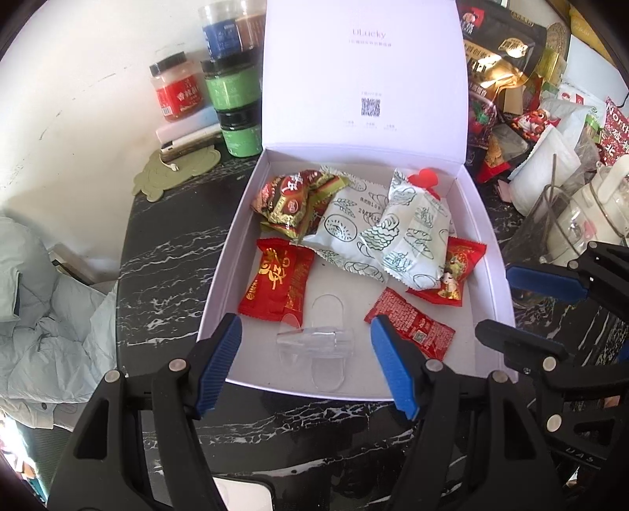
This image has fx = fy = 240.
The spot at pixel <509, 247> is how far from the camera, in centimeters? 18 centimeters
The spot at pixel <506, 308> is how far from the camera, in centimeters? 13 centimeters
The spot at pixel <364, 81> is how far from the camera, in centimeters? 19 centimeters
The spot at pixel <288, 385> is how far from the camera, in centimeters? 17 centimeters
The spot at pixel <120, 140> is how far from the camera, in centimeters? 32 centimeters
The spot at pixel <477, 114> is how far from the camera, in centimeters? 22 centimeters
